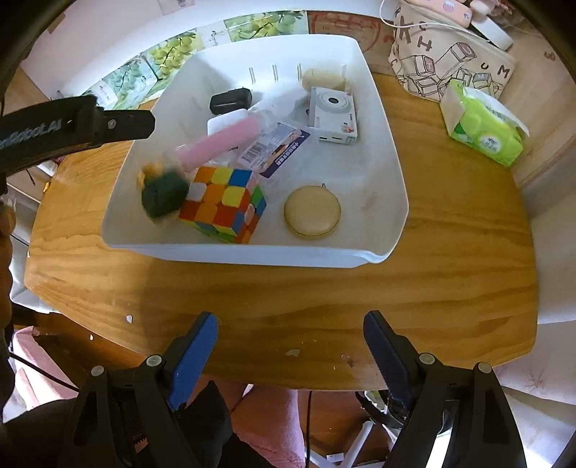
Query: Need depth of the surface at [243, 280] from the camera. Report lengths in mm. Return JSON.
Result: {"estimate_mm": 210}
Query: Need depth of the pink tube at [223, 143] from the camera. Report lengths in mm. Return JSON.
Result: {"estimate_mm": 188}
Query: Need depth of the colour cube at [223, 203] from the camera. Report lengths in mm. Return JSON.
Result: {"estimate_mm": 169}
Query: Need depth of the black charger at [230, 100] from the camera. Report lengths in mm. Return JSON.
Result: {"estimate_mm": 247}
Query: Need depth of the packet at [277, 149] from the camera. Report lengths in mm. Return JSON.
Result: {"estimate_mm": 203}
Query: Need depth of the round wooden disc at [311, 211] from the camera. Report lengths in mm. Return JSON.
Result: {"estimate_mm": 203}
